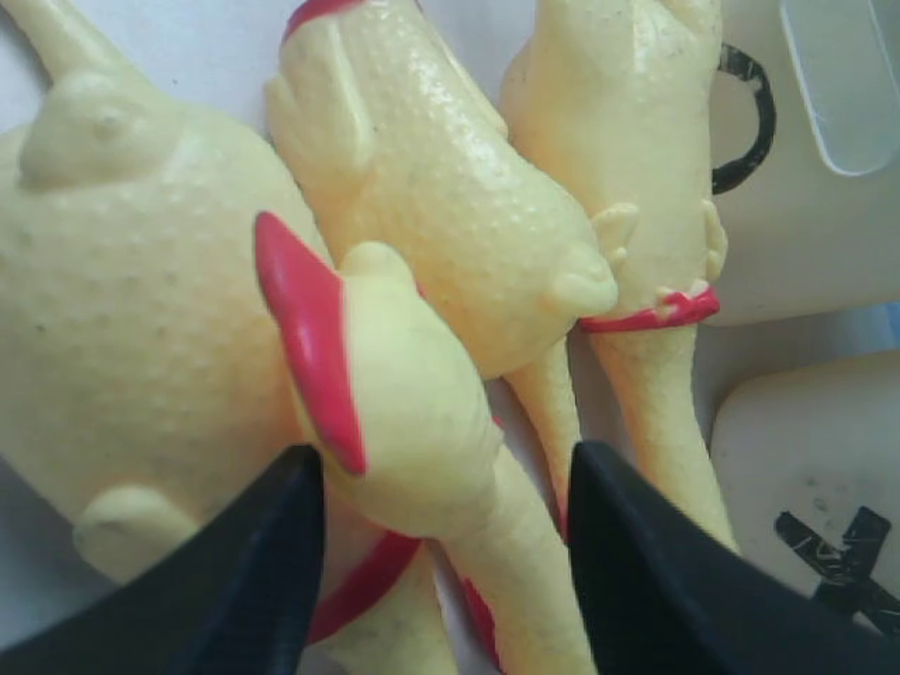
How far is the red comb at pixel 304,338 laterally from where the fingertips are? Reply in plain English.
2.1 cm to the left to line up with the red comb at pixel 304,338.

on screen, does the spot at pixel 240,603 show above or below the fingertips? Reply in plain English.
The spot at pixel 240,603 appears below the fingertips in the image.

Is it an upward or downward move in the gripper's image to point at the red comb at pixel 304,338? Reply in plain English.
Up, toward the red comb at pixel 304,338.

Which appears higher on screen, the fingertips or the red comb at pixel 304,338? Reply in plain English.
The red comb at pixel 304,338 is higher in the photo.

